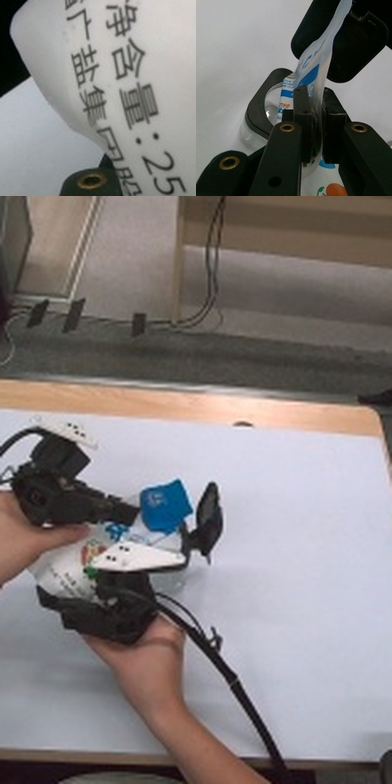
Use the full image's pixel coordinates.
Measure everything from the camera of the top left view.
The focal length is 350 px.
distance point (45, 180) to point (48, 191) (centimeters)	1.2
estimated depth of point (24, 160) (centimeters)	28.2
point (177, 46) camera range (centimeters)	5.9
